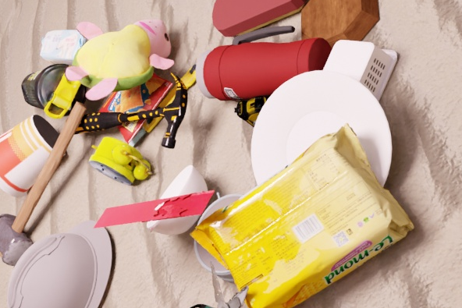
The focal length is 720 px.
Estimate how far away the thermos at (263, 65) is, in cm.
106.3
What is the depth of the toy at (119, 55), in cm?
120.2
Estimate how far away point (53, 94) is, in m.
1.310
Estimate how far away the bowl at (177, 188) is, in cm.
107.2
